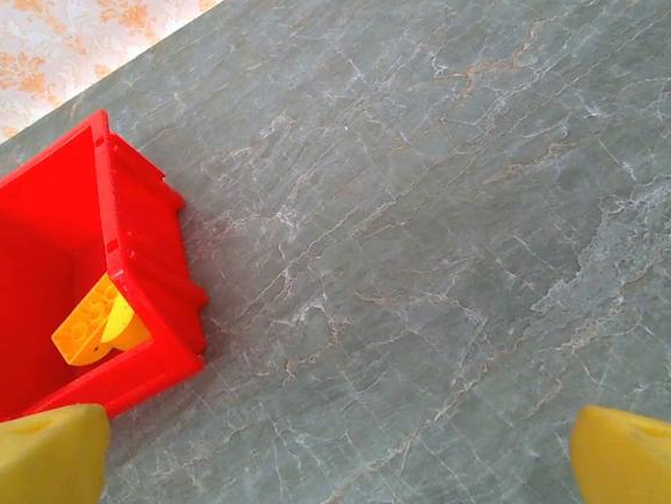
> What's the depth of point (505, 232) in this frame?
23.5 centimetres or so.
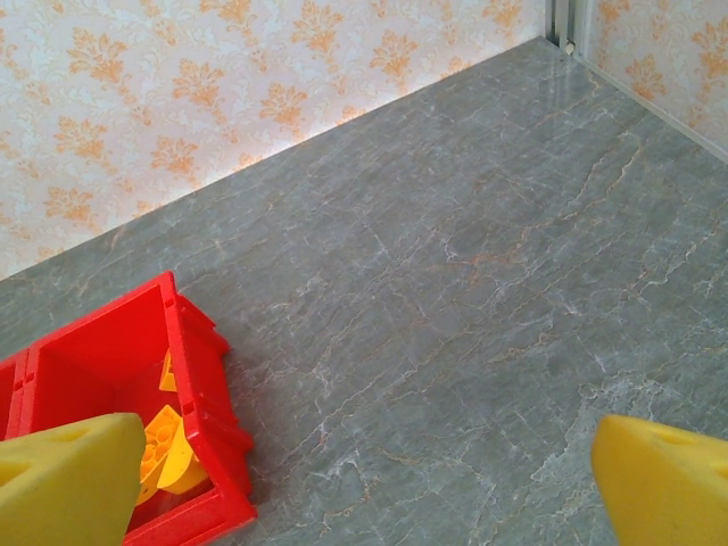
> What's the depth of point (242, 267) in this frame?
43.2 centimetres or so.
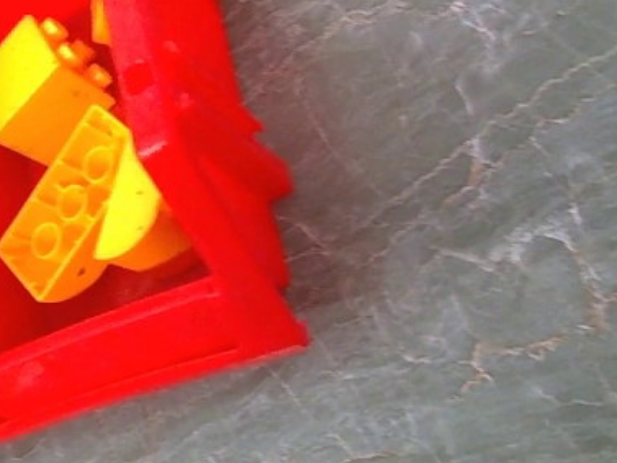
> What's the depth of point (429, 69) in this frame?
19.8 centimetres or so.
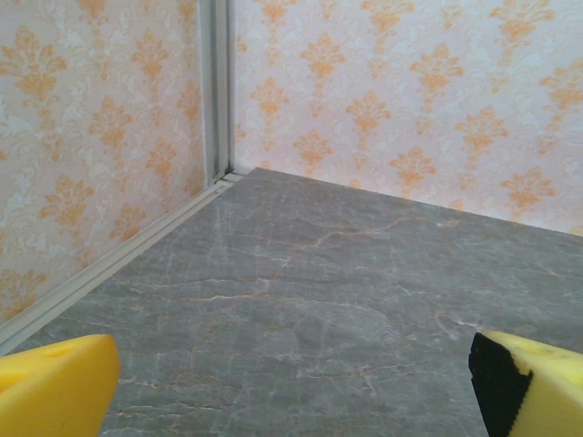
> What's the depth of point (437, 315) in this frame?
29.0 centimetres or so.
